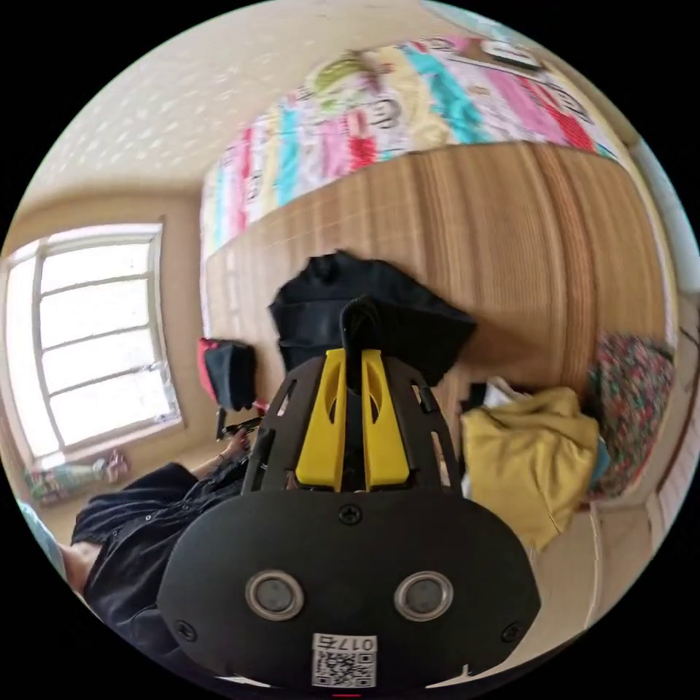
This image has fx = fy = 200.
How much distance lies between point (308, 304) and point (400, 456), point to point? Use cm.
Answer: 57.1
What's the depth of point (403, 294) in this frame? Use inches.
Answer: 16.3
